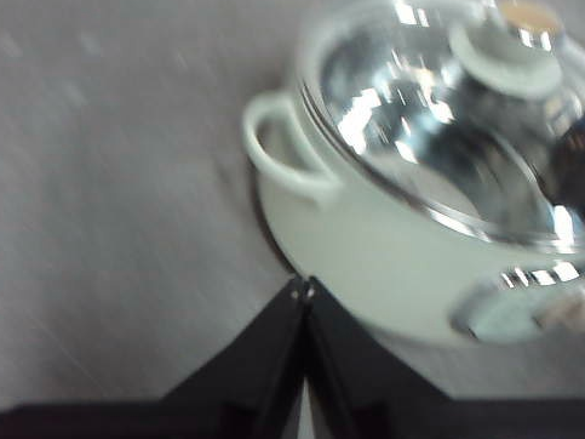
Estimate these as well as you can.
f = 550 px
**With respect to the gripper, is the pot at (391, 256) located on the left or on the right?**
Right.

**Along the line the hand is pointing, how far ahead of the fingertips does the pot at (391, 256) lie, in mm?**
164 millimetres.

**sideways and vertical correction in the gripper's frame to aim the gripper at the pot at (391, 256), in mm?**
Right 48 millimetres, down 72 millimetres.

